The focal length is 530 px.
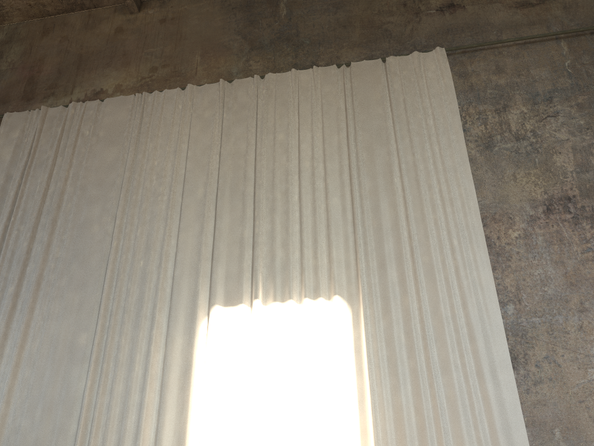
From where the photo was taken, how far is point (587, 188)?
23.5ft

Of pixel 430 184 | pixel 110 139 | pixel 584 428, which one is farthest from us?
pixel 110 139

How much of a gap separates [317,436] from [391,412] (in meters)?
0.87

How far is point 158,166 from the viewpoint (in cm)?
847

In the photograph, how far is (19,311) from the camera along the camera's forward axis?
7.39 m

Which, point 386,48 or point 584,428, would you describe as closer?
point 584,428

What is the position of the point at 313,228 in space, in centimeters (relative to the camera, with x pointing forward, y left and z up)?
(733, -22, -8)

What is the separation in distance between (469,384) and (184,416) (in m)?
3.31

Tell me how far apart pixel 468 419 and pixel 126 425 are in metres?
3.96

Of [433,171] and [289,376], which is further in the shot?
[433,171]

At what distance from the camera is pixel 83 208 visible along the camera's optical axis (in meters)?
8.24

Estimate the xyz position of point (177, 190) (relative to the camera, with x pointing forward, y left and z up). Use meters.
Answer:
(8.18, 1.81, 0.48)

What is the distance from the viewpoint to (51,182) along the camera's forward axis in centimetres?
872

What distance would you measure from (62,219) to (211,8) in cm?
518

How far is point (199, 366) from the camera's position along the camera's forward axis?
21.2 feet

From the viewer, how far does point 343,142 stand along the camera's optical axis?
811 cm

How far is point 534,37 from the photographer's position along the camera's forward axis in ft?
28.7

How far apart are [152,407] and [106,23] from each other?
8090 mm

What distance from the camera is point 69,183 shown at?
863 centimetres

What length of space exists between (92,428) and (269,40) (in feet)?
23.3

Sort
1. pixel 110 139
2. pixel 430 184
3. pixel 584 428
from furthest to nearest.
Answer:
pixel 110 139, pixel 430 184, pixel 584 428

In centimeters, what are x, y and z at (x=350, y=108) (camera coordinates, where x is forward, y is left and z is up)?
(853, -82, 175)

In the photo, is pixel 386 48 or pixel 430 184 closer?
pixel 430 184
